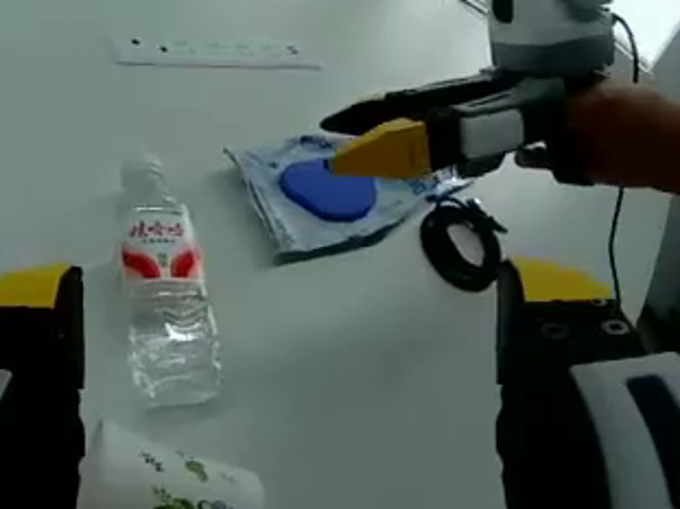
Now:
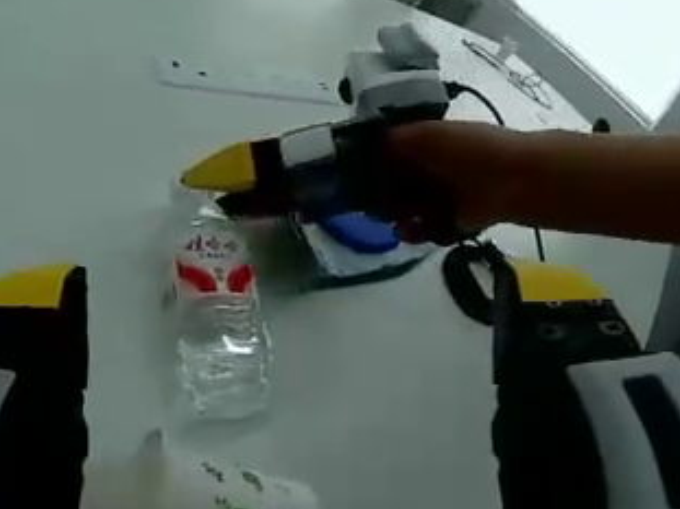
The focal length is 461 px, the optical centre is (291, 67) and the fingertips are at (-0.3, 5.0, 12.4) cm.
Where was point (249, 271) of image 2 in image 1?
[193, 255]
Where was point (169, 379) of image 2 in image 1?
[120, 366]
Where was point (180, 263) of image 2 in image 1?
[125, 250]
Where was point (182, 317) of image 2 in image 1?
[131, 304]
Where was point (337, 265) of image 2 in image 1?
[301, 238]
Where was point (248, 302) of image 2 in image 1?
[192, 287]
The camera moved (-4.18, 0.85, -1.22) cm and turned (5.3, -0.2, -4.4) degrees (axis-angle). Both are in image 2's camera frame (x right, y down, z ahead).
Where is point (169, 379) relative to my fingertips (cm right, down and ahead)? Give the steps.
Same point in image 1: (120, 366)
Lens distortion: too large to triangulate
Estimated depth ≈ 22.0 cm
Right of the camera ≈ -7.2 cm
Down from the camera ≈ 18.5 cm
Offset = (right, down, depth) - fingertips = (-7.2, 18.5, 22.0) - (-0.3, 5.0, 12.4) = (-6.9, 13.5, 9.6) cm
If I closed now, would that point be between the fingertips? no
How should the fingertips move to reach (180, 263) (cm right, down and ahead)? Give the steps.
Same point in image 1: (125, 250)
Lens distortion: too large to triangulate
Estimated depth ≈ 24.7 cm
Right of the camera ≈ -6.5 cm
Down from the camera ≈ 11.5 cm
Offset = (right, down, depth) - fingertips = (-6.5, 11.5, 24.7) - (-0.3, 5.0, 12.4) = (-6.2, 6.5, 12.3) cm
If I closed now, would that point be between the fingertips? no
